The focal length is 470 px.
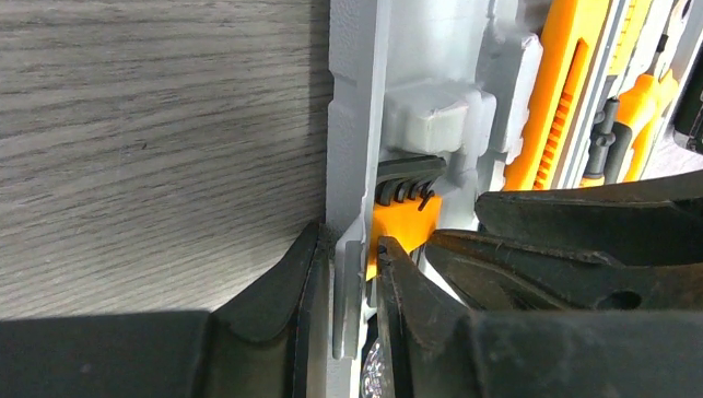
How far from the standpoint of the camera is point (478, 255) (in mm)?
144

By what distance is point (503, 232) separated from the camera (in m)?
0.176

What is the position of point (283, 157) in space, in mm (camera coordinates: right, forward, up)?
(-19, 131, 11)

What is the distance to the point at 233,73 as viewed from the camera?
0.110 m

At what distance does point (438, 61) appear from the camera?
148 millimetres

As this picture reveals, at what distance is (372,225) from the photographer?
0.139 meters

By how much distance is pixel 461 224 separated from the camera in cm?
18.3

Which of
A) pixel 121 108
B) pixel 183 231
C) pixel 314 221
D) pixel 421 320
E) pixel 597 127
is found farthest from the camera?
pixel 597 127

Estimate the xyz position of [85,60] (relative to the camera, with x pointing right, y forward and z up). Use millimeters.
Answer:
(-50, 89, 26)

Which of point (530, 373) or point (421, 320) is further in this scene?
point (421, 320)

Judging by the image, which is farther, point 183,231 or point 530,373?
point 183,231

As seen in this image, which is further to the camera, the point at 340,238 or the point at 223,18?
the point at 340,238

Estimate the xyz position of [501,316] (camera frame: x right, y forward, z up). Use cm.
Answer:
(1.1, 3.5, -0.9)

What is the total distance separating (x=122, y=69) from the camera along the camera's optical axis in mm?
94

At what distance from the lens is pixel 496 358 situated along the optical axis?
3.3 cm

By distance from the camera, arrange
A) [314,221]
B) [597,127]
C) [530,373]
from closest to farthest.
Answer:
[530,373] → [314,221] → [597,127]

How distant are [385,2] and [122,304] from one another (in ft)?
0.314

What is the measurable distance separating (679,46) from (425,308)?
0.257m

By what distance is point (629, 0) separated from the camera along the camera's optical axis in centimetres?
17.3

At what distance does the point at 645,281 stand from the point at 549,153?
0.107 m

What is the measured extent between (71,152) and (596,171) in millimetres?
233

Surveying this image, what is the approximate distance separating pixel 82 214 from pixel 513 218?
0.132 meters
